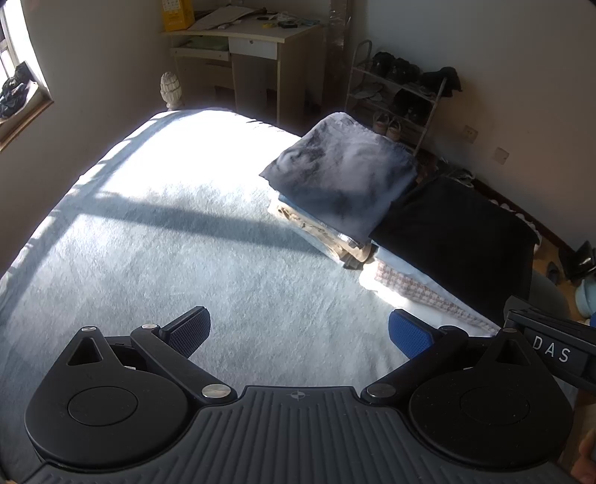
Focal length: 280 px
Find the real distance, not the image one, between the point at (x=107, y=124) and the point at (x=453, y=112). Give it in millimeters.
1817 mm
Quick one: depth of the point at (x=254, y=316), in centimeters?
51.6 cm
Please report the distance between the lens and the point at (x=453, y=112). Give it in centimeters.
116.6 cm
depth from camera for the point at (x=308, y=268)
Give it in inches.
22.5 in
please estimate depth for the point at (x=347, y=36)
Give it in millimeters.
1098 mm
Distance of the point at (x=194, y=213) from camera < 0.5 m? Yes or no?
no
